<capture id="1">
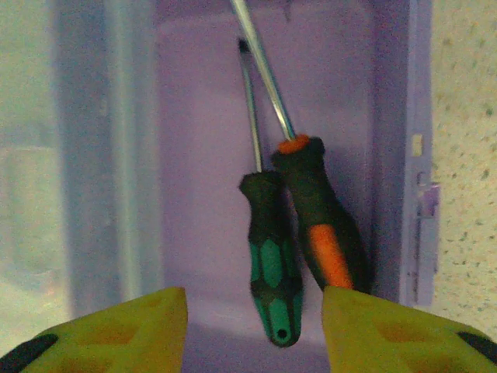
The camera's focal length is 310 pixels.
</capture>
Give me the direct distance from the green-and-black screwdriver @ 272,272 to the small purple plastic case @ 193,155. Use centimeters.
9.1
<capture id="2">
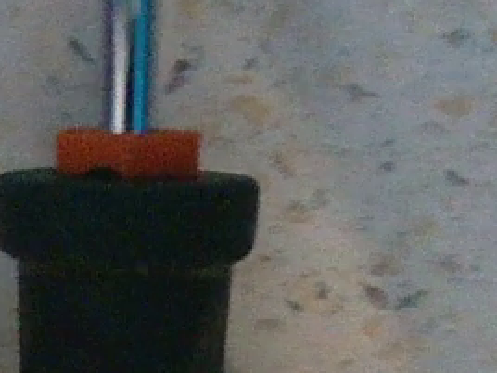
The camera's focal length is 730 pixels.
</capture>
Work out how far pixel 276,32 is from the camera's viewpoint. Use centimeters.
8.0
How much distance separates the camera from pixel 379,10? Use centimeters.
8.1
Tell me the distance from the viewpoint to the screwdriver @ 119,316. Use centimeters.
6.2
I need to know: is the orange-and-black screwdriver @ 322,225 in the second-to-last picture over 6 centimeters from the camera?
Yes
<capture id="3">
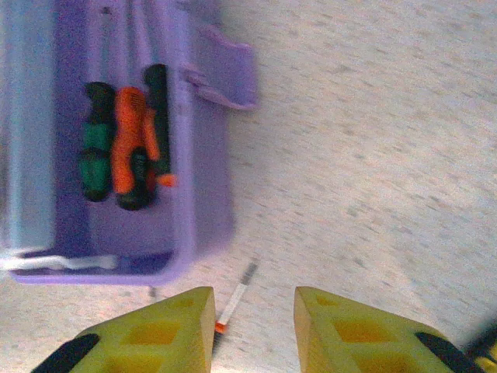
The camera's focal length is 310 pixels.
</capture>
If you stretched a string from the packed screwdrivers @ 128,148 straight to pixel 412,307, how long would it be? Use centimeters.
22.3
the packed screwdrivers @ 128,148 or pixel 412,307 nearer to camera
pixel 412,307
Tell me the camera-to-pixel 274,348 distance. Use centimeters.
20.8
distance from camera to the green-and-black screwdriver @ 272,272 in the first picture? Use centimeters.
16.2
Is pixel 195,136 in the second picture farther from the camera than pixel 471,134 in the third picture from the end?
No
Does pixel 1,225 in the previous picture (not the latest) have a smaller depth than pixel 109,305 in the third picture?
Yes
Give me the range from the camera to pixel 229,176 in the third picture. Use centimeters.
22.8
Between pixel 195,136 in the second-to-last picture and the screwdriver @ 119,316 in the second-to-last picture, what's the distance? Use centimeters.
1.8
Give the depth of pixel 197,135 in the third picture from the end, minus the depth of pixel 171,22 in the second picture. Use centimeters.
11.9
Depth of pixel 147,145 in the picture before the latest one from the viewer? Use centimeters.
6.4
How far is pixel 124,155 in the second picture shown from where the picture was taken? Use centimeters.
6.3
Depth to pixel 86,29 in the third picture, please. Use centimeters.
27.4
